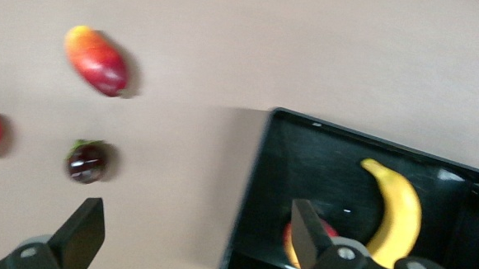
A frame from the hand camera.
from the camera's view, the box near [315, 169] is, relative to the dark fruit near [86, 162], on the right.
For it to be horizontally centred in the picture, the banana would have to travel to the left.
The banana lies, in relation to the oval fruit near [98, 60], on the right side of it in the image.
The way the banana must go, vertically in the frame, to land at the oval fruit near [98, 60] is up.
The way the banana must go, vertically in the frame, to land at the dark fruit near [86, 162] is up.
